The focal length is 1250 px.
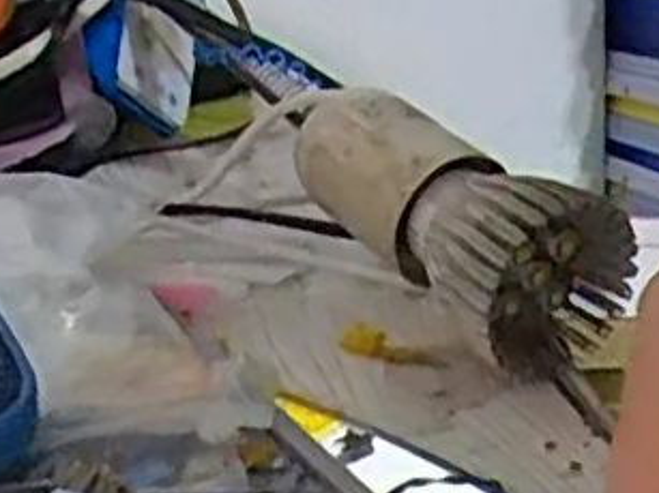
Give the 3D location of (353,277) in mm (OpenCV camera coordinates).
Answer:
(6, 8, 333)

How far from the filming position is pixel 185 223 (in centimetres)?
34.2

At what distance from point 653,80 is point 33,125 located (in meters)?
0.706

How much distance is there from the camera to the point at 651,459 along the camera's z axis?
0.471 feet

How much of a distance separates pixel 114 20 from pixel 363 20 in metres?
0.512

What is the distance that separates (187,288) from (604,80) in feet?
2.613

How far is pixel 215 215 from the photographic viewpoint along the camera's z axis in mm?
346

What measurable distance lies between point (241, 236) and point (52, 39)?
4.02 inches

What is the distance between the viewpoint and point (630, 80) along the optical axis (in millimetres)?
1040

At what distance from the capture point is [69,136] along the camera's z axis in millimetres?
437

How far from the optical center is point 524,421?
27.3cm

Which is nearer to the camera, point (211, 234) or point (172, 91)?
point (211, 234)

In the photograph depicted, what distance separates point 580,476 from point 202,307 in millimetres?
117

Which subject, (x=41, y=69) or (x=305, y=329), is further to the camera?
(x=41, y=69)

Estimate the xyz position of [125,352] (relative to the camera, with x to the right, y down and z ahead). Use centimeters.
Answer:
(-4.2, 2.2, 26.7)

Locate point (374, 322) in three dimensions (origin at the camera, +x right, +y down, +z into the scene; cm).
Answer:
(1.1, 1.9, 31.5)

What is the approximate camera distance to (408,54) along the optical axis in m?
0.982

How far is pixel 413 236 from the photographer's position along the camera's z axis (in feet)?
0.996

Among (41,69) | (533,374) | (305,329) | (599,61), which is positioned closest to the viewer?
(533,374)

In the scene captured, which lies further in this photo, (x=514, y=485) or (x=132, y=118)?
(x=132, y=118)

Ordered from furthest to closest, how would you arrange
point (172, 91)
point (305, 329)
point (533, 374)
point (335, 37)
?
point (335, 37) → point (172, 91) → point (305, 329) → point (533, 374)

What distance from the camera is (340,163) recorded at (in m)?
0.315

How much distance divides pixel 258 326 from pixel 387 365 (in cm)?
3.9
